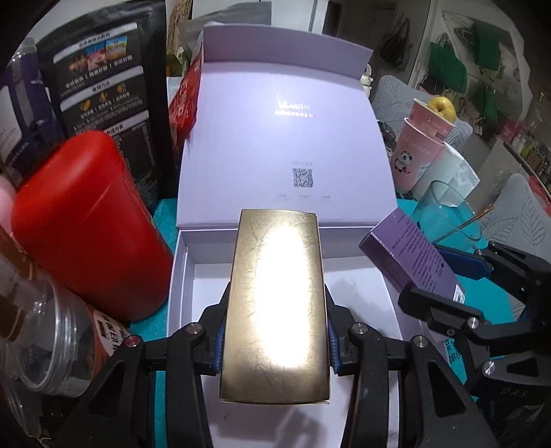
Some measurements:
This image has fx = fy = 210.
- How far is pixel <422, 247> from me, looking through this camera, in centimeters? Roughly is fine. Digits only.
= 11
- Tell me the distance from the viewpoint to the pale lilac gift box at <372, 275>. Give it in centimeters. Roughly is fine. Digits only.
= 22
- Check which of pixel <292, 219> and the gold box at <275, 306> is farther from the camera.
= pixel <292, 219>
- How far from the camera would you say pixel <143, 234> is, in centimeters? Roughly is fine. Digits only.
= 13
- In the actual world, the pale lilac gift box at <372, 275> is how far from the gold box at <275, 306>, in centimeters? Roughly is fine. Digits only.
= 18
